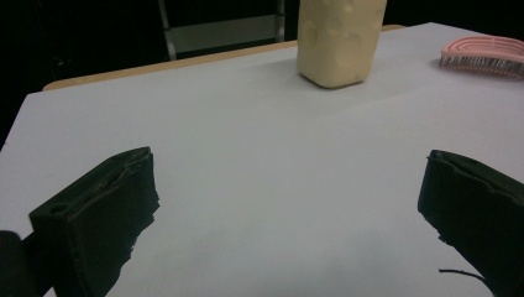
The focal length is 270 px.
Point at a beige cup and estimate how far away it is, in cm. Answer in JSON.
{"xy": [339, 22], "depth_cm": 29.7}
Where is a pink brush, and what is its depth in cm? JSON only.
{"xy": [485, 53], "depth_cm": 37.2}
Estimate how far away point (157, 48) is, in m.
1.63
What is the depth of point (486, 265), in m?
0.07
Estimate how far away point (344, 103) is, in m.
0.32
